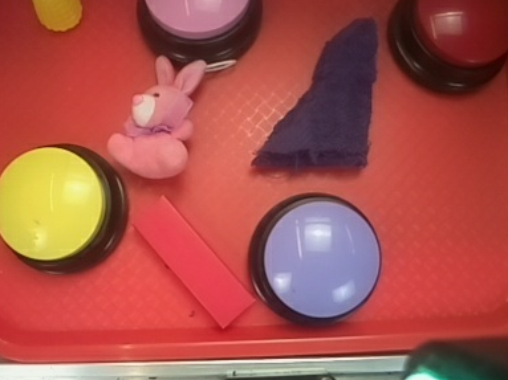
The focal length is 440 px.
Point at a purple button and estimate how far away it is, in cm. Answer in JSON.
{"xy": [316, 257], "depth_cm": 26.4}
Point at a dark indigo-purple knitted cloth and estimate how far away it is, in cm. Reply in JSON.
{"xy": [324, 102], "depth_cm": 28.6}
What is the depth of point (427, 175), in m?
0.300
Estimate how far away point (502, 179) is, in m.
0.302
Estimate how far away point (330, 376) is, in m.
0.276
